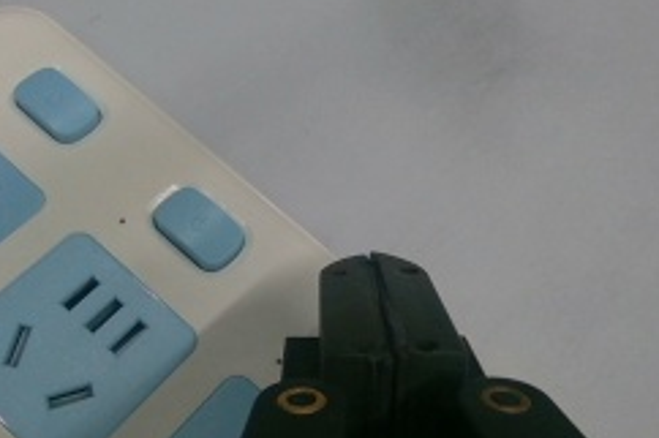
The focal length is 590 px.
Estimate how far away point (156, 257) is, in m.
0.12
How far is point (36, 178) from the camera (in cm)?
12.0
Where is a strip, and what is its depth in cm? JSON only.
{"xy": [28, 259], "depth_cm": 11.3}
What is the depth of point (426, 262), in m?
0.16
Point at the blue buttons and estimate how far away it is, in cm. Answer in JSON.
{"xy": [200, 227], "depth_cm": 12.1}
